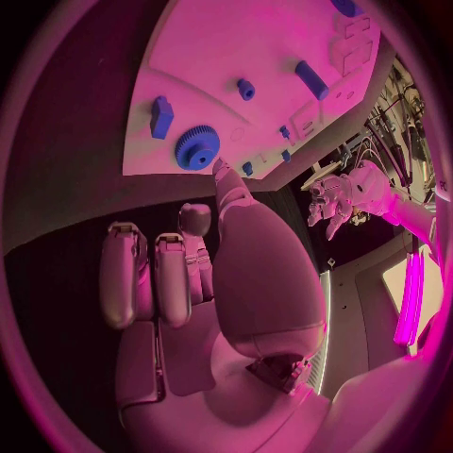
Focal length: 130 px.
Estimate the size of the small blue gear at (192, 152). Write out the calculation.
Physical size ≈ 5.5 cm
Edge pixels: (180, 165), (214, 131)
Size in pixels = sqrt((214 - 180)^2 + (165 - 131)^2) = 48 px
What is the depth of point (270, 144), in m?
0.229
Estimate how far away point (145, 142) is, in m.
0.111
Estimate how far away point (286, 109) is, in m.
0.148
